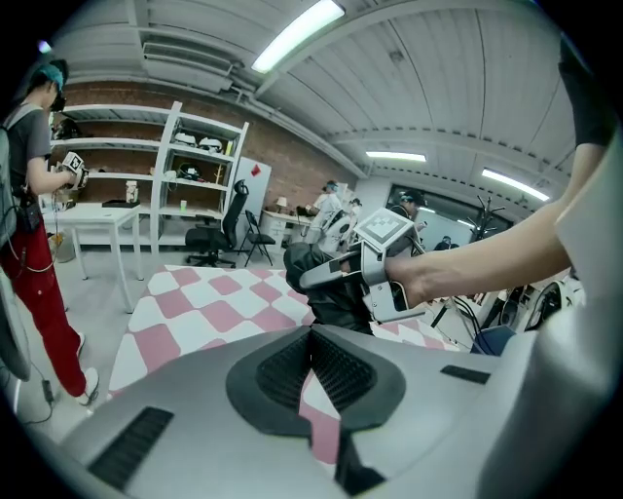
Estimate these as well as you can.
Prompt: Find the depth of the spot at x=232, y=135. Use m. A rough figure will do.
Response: 1.80 meters

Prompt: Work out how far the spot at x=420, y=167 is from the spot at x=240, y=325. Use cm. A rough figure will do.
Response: 453 centimeters

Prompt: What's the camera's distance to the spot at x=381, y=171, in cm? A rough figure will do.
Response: 400 centimeters

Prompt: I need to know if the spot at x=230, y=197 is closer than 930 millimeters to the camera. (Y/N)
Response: N

